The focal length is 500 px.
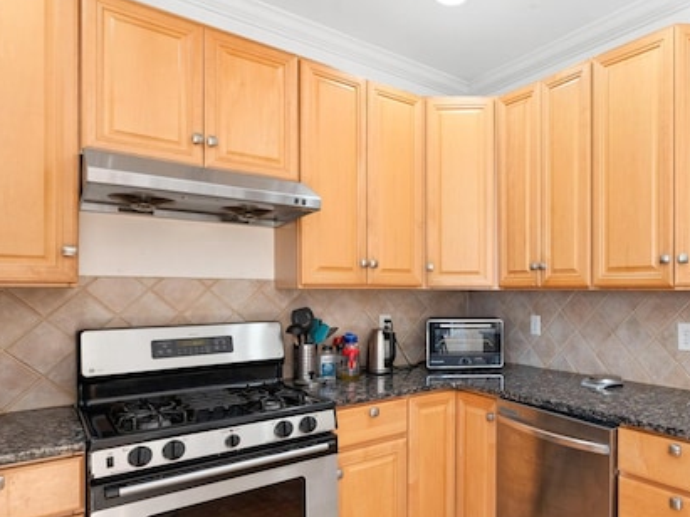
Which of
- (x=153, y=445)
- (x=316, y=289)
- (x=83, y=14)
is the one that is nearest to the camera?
(x=153, y=445)

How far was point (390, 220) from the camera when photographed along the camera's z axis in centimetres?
261

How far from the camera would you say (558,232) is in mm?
2324

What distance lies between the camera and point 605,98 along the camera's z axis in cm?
213

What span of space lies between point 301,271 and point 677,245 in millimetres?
1594

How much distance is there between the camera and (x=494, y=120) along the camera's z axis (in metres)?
2.70

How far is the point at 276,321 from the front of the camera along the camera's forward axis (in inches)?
102

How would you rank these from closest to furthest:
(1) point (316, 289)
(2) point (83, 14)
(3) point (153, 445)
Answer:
(3) point (153, 445), (2) point (83, 14), (1) point (316, 289)

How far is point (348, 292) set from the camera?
2.82 m

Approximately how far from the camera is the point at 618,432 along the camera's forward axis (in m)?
1.68

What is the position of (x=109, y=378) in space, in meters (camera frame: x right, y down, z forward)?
(-0.91, 0.49, 2.14)

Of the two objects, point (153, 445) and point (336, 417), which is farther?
point (336, 417)

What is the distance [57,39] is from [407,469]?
213 centimetres

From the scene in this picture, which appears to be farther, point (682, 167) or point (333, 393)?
point (333, 393)

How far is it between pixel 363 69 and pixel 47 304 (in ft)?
6.46

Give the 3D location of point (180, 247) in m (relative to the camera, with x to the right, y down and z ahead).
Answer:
(-0.72, -0.04, 2.41)

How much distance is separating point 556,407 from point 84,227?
2.04 meters

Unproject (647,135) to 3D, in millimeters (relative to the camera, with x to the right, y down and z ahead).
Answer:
(1244, -509, 1954)

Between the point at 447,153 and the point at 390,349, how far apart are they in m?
1.12

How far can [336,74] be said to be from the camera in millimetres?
2508

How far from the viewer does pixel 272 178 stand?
2.25m

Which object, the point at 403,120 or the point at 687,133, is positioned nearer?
the point at 687,133

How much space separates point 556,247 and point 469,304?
3.65 feet
